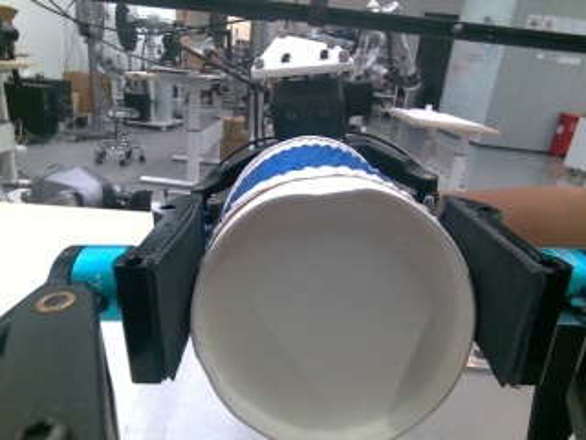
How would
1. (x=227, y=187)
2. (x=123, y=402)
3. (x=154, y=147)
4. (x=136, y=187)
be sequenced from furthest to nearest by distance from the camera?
(x=154, y=147) → (x=136, y=187) → (x=123, y=402) → (x=227, y=187)

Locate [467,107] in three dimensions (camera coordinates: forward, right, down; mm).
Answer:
(4925, 2154, -1391)

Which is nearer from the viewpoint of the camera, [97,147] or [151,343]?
[151,343]

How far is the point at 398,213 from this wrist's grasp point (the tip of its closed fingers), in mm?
37

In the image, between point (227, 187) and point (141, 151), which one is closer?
point (227, 187)

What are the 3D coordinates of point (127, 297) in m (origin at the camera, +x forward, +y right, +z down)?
(0.073, -0.031, 0.014)

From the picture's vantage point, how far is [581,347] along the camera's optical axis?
0.072m

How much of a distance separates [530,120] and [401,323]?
223.32 inches

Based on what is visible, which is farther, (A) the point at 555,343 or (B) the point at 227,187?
(B) the point at 227,187

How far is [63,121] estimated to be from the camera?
4.119 meters

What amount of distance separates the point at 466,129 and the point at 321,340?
322.3cm

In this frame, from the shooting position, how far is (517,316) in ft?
0.246

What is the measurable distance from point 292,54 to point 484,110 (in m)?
5.333

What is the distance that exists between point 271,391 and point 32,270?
407mm

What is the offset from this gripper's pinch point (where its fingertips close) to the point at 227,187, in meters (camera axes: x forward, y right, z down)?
(0.107, -0.044, -0.025)

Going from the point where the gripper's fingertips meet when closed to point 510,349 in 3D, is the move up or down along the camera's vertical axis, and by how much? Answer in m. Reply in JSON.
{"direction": "down", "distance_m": 0.018}

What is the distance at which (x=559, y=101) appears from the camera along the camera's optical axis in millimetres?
4731

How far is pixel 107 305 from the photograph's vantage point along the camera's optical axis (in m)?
0.078

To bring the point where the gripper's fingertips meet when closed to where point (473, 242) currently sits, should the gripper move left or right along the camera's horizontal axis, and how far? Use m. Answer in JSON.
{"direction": "right", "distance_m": 0.034}

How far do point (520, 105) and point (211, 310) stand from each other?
5.634m

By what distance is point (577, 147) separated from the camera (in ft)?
12.662

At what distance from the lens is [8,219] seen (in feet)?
1.682

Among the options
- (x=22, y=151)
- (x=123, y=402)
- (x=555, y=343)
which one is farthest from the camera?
(x=22, y=151)

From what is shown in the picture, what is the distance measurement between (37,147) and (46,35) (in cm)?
162.1

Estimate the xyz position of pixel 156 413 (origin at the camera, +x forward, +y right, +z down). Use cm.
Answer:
(25.5, -8.9, 12.6)

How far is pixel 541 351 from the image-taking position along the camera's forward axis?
7.4cm

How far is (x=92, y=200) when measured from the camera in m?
1.828
